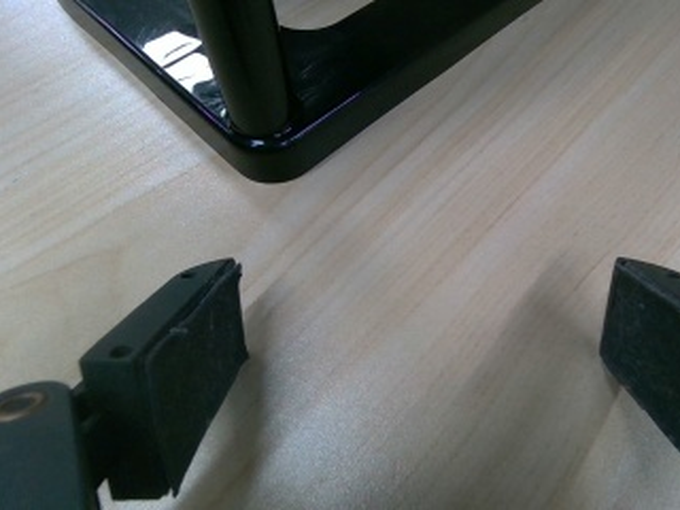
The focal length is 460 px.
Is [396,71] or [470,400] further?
[396,71]

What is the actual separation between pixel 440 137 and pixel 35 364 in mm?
115

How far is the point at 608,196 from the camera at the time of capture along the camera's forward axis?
0.387 ft

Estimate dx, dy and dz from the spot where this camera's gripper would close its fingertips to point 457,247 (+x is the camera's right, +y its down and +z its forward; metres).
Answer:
(0.010, -0.009, 0.001)

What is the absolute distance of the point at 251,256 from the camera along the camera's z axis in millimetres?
116

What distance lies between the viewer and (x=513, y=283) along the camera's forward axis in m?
0.108

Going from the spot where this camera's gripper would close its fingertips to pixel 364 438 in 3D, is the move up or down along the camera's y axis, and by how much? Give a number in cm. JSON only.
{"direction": "down", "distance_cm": 3.0}

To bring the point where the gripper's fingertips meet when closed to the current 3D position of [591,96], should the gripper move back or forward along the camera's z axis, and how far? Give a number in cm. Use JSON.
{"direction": "forward", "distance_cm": 2.3}

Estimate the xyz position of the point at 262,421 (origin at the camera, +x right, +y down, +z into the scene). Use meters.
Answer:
(-0.016, 0.035, 0.097)

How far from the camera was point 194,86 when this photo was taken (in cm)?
13.0

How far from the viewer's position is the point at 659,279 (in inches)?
2.90

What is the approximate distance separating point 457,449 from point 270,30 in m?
0.096

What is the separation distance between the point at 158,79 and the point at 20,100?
0.151 feet

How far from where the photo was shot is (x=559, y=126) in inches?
5.14

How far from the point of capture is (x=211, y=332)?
80 millimetres

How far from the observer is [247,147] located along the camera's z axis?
0.389 ft

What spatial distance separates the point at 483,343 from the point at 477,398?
12mm

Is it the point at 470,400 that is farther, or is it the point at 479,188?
the point at 479,188

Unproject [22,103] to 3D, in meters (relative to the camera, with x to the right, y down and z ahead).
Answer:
(-0.095, -0.046, 0.146)

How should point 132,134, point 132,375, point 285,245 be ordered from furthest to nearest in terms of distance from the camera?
point 132,134 > point 285,245 > point 132,375

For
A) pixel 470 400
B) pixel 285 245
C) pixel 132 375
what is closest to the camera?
pixel 132 375

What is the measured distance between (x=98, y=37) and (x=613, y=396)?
0.178 meters

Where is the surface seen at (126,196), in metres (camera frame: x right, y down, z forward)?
(-0.056, -0.015, 0.127)

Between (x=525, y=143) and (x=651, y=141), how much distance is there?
0.037 meters

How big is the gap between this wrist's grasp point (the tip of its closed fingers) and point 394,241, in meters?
0.013

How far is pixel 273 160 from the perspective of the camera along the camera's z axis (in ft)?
0.393

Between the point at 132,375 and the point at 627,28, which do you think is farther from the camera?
the point at 627,28
